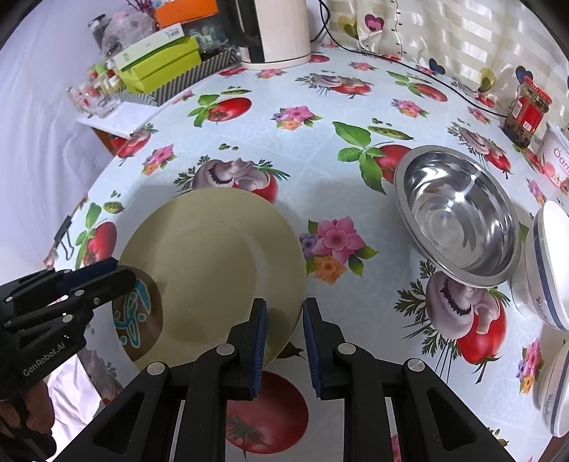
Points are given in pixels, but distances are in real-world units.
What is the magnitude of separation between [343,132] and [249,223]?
164 mm

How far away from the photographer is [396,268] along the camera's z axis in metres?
0.156

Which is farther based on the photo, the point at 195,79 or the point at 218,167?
the point at 195,79

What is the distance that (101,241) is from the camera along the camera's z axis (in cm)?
20.8

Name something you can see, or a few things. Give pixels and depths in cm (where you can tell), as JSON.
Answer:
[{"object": "red-labelled jar", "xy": [527, 113]}, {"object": "round tan plate", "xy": [215, 265], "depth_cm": 14.5}, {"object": "pink cup", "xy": [560, 161]}, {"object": "steel bowl", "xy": [457, 224], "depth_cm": 16.7}, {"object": "blue band", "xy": [542, 278]}]

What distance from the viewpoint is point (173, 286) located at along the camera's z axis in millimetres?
143

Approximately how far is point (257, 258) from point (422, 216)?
5.72 inches

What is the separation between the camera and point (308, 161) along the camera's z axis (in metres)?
0.217

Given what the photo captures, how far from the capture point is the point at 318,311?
0.334 feet

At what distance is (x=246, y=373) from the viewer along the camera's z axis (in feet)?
0.214

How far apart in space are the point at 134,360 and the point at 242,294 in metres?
0.091

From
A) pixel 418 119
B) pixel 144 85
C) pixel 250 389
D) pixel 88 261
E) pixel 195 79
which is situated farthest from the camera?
pixel 195 79

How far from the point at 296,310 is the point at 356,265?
0.220ft

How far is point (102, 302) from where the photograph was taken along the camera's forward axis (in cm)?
11.0

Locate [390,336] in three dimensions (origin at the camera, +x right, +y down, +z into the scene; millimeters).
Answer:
(74, 71, 134)

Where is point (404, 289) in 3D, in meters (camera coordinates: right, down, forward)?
(0.089, 0.042, 0.148)

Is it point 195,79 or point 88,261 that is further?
point 195,79

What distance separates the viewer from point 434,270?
15.1 cm
